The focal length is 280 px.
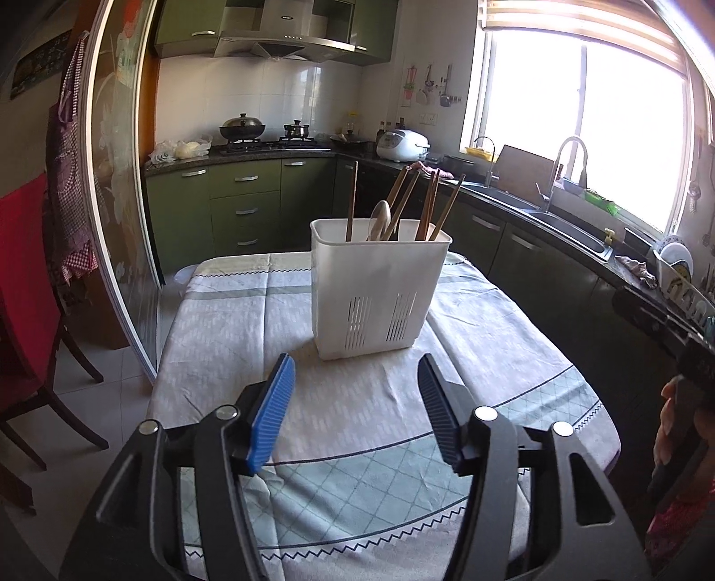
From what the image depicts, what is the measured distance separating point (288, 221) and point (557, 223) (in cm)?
164.1

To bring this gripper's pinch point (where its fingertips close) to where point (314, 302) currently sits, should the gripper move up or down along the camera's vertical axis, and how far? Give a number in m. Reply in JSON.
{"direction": "up", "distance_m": 0.024}

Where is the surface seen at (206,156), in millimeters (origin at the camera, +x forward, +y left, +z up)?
(1385, 930, 854)

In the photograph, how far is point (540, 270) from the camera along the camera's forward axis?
804 mm

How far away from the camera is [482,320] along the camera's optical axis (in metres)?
0.433

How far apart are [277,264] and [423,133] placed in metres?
1.735

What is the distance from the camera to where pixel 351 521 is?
6.83 inches

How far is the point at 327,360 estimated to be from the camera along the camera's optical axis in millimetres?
330

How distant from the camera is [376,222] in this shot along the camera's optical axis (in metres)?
0.293

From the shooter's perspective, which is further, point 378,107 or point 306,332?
point 378,107

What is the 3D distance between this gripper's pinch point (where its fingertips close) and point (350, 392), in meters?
0.181

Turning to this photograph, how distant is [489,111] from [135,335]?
86.83 inches

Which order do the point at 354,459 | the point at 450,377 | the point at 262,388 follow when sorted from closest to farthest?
1. the point at 262,388
2. the point at 354,459
3. the point at 450,377

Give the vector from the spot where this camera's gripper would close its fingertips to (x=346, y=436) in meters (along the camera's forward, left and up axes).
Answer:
(0.117, 0.009, -0.108)

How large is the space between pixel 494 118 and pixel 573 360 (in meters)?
1.490

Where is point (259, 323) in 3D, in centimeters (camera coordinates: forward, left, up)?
(36.9, 13.4, -4.3)

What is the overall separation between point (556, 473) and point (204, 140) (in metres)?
2.136

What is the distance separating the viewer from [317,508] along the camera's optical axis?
0.591ft

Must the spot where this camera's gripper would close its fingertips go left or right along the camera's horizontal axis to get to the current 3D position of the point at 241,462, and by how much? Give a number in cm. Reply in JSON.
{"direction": "left", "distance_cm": 3.1}

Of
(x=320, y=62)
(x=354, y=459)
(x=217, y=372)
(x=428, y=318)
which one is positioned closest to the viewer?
(x=354, y=459)

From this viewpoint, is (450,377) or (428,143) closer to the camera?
(450,377)

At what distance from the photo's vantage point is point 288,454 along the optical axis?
0.222 meters

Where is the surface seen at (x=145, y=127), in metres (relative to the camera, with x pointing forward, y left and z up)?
(1.137, 1.351, 1.066)

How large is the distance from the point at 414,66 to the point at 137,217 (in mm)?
2118

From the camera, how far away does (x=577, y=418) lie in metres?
0.261

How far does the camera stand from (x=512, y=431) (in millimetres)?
63

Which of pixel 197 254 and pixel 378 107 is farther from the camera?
pixel 378 107
